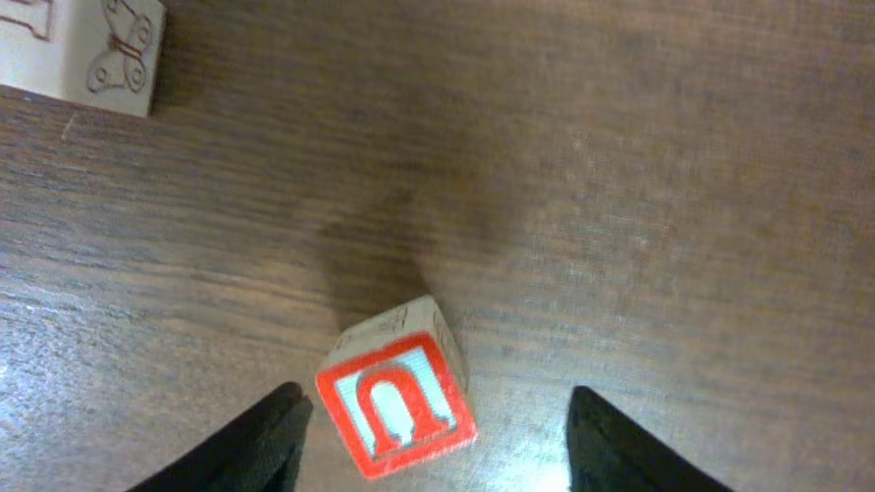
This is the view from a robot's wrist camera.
1. Would sliding the large pale block at (79,45) a little leftward in the image bring it nearer to the red-faced block at (393,375)?
no
2. If you subtract the horizontal image position of the red-faced block at (393,375) from that of the large pale block at (79,45), measured from the left edge, is the result positive?
no
